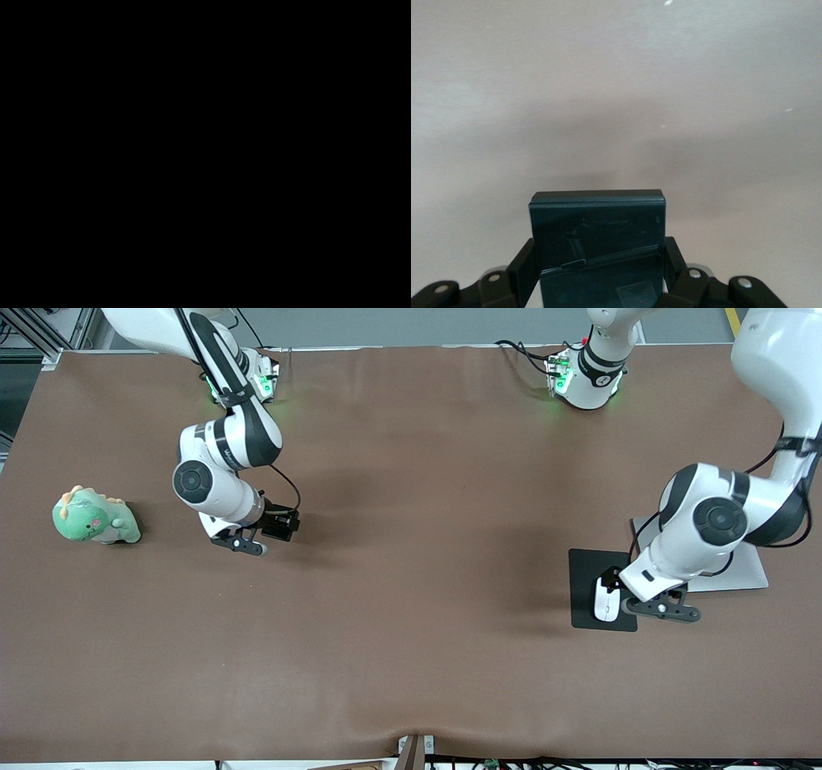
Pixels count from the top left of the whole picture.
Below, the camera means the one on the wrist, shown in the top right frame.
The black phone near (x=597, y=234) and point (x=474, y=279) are 23 cm apart.
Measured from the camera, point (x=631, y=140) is 23 cm away.
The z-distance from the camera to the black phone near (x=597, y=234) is 13 cm.
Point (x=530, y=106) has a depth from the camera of 22 cm.
